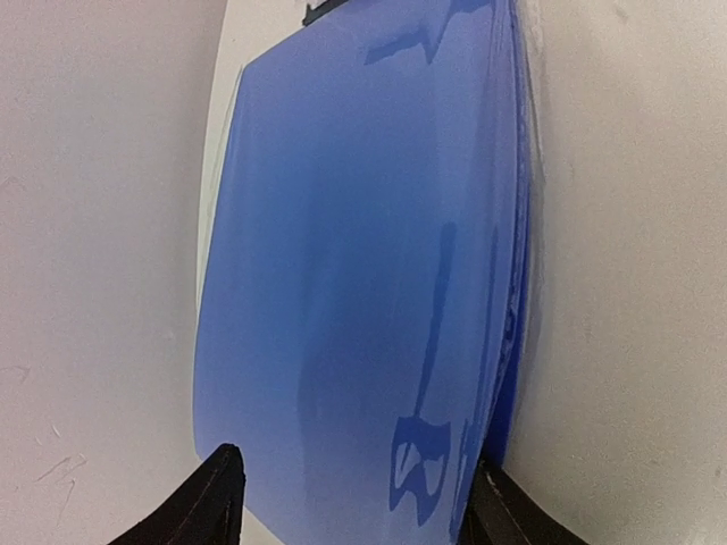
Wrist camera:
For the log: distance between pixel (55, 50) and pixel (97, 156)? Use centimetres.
8 cm
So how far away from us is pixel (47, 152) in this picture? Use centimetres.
18 cm
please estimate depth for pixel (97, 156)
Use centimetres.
20 cm
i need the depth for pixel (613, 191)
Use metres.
0.07 m
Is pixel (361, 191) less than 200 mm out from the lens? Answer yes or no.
yes
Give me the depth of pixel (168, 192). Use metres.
0.24 m
